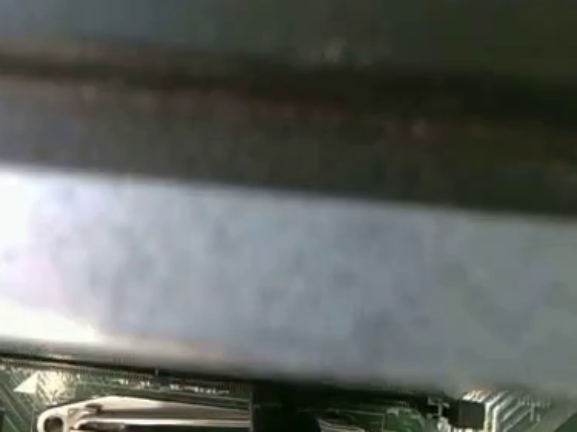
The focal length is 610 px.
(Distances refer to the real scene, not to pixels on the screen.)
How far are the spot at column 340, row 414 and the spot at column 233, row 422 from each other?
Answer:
Looks like 3.0 cm.
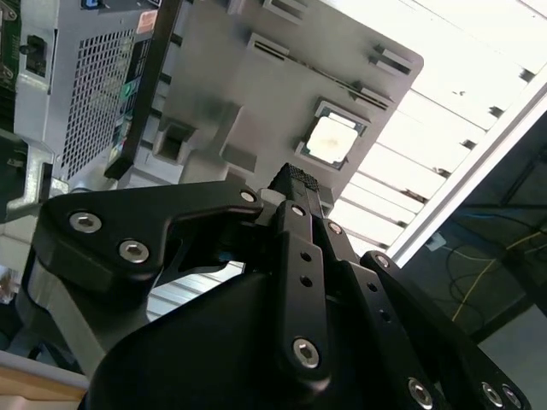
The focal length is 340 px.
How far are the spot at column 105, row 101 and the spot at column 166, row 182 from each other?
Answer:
Looks like 14.9 cm.
